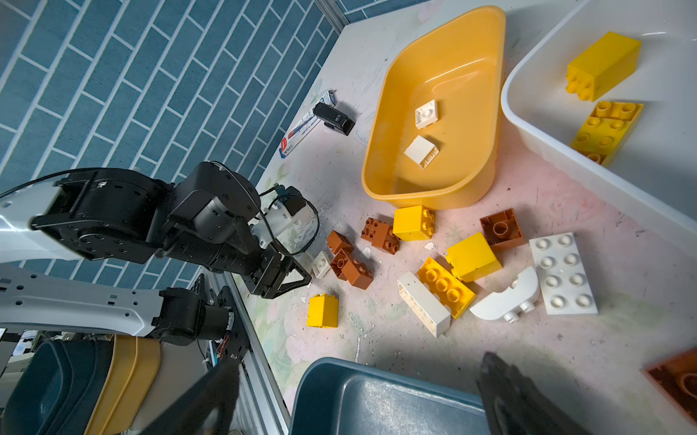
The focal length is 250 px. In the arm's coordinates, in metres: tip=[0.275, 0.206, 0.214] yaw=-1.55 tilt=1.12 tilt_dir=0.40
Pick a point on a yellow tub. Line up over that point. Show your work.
Yellow tub: at (448, 67)
Where the gripper would land: (480, 371)
Gap right in the image ≈ 0.056 m (as if seen from straight overhead; perspective puts the point's pixel left of the landing spot)
Gap up in the image ≈ 0.381 m
Image right, in the arm's axes = (cos(yaw), sin(yaw)) = (cos(-1.55), sin(-1.55)) = (0.021, -1.000)
Image up, in the arm's axes = (-sin(yaw), cos(yaw)) = (1.000, 0.021)
Move = gap right × image right + gap up × image up = 0.056 × (0.021, -1.000) + 0.381 × (1.000, 0.021) = (0.382, -0.048) m
Goal = tip + move = (0.275, 0.206) + (0.382, -0.048) = (0.657, 0.158) m
Length of the move = √(0.382² + (-0.048)²) = 0.385 m
Lined up before moving (within 0.02 m)? 0.385 ≥ 0.02, so no
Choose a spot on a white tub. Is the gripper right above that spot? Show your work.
White tub: at (640, 168)
Where the gripper would land: (480, 371)
Gap right in the image ≈ 0.166 m
Gap up in the image ≈ 0.141 m
Image right, in the arm's axes = (cos(yaw), sin(yaw)) = (cos(-1.55), sin(-1.55)) = (0.021, -1.000)
Image up, in the arm's axes = (-sin(yaw), cos(yaw)) = (1.000, 0.021)
Move = gap right × image right + gap up × image up = 0.166 × (0.021, -1.000) + 0.141 × (1.000, 0.021) = (0.144, -0.163) m
Goal = tip + move = (0.275, 0.206) + (0.144, -0.163) = (0.419, 0.043) m
Length of the move = √(0.144² + (-0.163)²) = 0.217 m
Lined up (within 0.02 m)? 0.217 ≥ 0.02, so no
